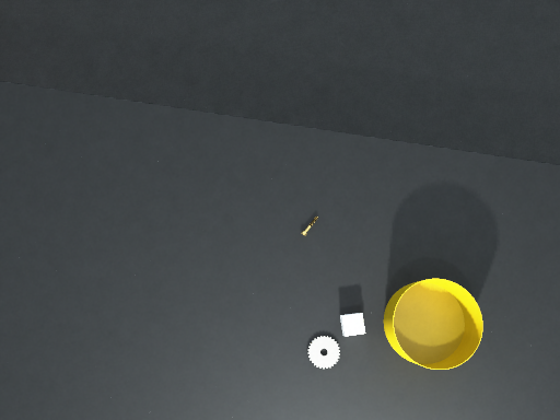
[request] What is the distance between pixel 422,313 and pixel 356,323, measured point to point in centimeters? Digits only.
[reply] 13.3
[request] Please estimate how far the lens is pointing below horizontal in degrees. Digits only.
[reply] 80
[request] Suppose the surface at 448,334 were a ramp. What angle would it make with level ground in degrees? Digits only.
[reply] 0
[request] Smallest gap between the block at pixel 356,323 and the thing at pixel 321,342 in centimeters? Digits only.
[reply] 1.6
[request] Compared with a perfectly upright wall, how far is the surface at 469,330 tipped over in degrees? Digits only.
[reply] 1
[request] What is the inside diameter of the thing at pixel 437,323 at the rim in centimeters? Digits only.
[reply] 14.9
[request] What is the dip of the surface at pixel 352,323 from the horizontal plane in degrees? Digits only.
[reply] 0
